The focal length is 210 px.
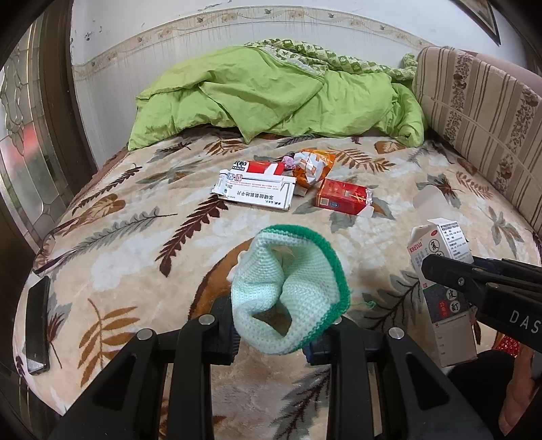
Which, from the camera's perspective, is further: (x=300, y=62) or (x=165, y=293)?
(x=300, y=62)

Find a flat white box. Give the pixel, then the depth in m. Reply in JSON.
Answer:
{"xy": [253, 193], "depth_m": 0.308}

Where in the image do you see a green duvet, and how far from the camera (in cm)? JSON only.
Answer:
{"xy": [271, 97], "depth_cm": 50.6}

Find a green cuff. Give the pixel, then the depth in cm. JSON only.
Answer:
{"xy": [288, 290], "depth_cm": 7.2}

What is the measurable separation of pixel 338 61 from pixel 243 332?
923 mm

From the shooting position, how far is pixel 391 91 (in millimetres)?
552

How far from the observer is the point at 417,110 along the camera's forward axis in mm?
511

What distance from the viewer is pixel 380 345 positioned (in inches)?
2.52

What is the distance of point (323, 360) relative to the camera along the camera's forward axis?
67mm

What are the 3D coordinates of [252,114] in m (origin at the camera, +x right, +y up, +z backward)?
(-0.048, 0.309, -0.520)

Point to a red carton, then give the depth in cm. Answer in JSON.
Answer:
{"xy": [344, 201], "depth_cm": 28.8}

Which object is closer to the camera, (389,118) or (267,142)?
(267,142)

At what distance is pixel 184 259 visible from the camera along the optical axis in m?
0.23

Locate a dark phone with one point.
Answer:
(37, 325)

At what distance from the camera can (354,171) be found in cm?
38.9

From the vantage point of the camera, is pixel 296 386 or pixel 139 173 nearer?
pixel 296 386

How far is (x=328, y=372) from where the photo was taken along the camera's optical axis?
129 mm

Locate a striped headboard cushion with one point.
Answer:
[480,111]

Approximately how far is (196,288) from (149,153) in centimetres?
55.0

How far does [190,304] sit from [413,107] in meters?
0.83

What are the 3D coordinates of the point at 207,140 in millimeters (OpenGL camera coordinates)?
(-184, 251, -555)

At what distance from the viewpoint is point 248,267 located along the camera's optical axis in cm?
7.6

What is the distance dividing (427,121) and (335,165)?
564mm
